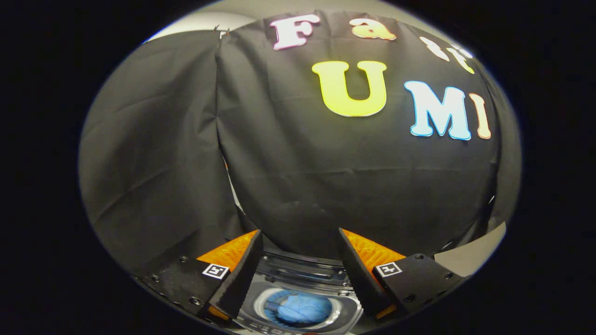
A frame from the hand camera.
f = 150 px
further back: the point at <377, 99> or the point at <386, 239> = point at <386, 239>
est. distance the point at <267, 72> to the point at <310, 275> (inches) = 32.3
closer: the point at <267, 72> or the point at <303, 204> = point at <267, 72>
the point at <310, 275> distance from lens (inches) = 8.2
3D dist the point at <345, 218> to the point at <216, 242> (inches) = 28.1
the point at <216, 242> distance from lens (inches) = 24.7
